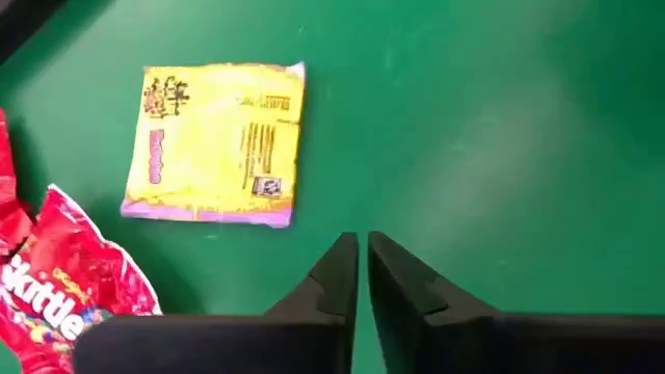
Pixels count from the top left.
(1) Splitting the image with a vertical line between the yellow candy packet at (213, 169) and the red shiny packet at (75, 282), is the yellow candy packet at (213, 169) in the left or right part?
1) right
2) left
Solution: 1
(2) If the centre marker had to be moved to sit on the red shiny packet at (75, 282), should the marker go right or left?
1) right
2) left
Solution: 2
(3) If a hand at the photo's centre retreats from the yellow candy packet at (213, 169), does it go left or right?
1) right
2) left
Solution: 1
